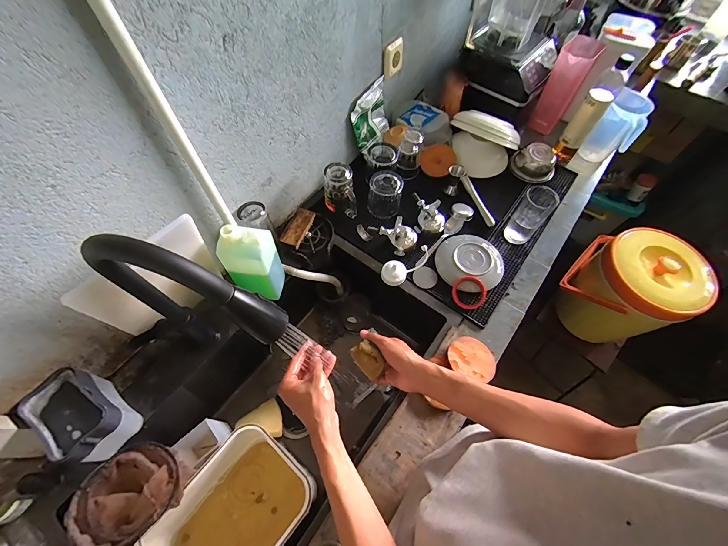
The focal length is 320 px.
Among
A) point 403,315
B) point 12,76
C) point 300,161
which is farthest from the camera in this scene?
point 403,315

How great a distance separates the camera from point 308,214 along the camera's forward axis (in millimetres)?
801

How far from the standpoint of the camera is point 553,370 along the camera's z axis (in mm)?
1512

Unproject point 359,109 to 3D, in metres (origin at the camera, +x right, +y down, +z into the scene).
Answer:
(-0.011, -0.429, 0.849)

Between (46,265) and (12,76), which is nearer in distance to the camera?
(12,76)

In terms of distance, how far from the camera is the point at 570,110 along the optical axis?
1.093 meters

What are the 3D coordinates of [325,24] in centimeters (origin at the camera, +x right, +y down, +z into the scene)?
(-7.3, -47.2, 61.5)

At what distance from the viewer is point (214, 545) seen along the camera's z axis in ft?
2.087

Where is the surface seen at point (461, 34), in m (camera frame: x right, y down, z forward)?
(0.321, -0.782, 1.061)

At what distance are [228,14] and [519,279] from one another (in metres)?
0.759

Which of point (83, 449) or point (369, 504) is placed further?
point (83, 449)

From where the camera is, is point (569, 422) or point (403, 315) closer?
point (569, 422)

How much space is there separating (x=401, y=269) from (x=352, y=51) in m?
0.499

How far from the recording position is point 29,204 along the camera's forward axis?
15.48 inches

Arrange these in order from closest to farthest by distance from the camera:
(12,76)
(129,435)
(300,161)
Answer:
(12,76) → (129,435) → (300,161)

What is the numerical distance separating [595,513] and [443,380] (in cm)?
27.2

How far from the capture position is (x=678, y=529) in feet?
0.698

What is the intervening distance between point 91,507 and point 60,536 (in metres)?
0.057

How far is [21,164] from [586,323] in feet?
5.276

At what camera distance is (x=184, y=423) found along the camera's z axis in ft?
2.676

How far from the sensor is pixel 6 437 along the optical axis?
1.662 feet

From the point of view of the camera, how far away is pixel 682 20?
4.570 ft

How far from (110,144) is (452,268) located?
2.173 feet
